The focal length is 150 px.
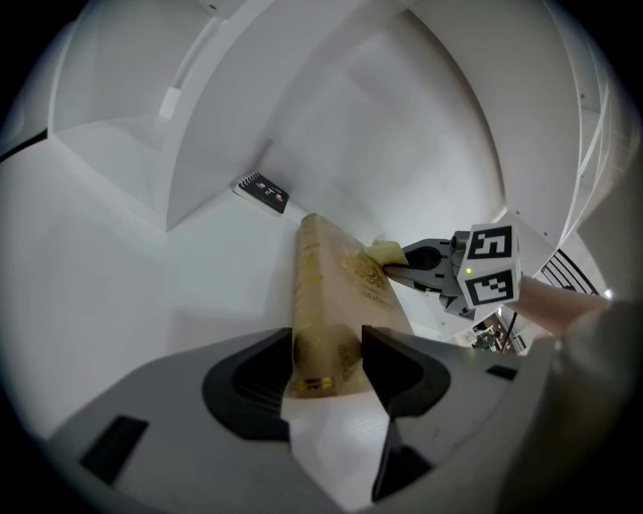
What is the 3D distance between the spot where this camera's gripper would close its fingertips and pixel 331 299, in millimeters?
20

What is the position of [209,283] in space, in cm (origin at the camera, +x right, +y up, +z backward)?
(-8.9, -2.2, -10.1)

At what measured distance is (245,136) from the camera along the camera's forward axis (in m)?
0.132

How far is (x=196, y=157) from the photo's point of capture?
0.080 meters

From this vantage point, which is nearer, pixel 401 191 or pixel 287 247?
pixel 287 247

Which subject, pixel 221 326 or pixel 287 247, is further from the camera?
pixel 287 247

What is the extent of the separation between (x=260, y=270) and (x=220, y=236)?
0.054 metres

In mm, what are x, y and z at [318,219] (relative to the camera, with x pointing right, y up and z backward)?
(-7, 53, -216)

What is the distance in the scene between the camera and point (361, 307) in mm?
124

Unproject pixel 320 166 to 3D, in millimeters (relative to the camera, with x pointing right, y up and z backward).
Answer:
(-5, 189, -290)

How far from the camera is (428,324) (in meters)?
0.376

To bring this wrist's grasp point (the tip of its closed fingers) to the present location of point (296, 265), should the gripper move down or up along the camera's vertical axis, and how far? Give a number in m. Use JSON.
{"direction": "up", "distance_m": 0.043}

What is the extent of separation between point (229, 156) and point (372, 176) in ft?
0.953

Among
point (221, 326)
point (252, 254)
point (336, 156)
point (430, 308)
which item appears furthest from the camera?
point (430, 308)

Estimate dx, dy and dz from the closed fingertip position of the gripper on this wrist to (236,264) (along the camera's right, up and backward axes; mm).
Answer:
(-88, 45, -19)

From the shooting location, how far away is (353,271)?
0.149m

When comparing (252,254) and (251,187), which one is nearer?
(252,254)

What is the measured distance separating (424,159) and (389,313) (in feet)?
1.220

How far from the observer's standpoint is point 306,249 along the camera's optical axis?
0.168 m

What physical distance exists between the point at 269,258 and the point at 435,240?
255 mm

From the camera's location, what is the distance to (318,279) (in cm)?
13.5

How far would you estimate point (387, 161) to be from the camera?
293mm

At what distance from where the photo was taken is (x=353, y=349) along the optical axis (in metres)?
0.102

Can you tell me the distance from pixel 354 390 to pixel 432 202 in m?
0.469

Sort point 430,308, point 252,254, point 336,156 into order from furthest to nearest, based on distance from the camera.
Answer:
1. point 430,308
2. point 336,156
3. point 252,254

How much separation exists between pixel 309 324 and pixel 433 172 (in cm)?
44.1

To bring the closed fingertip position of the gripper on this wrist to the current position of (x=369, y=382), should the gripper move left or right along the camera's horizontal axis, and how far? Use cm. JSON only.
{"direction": "right", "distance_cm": 2.4}
